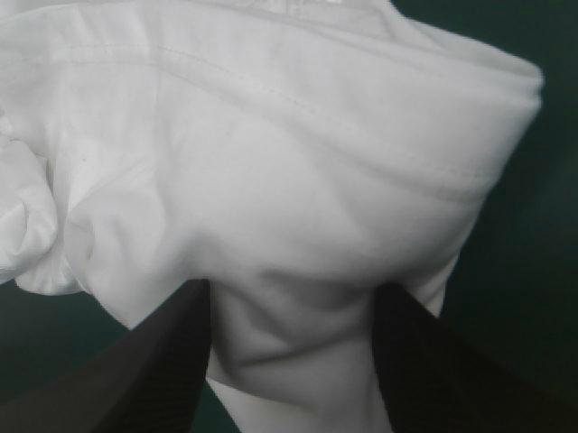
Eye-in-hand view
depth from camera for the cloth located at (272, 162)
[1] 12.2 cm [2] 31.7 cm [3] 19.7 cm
[1] 12.2 cm
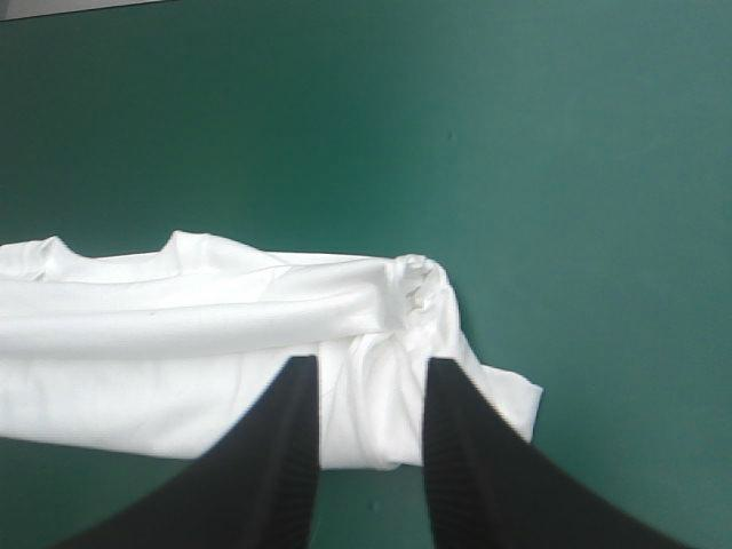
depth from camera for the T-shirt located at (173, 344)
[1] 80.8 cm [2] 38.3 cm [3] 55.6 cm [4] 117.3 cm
[2] 38.3 cm
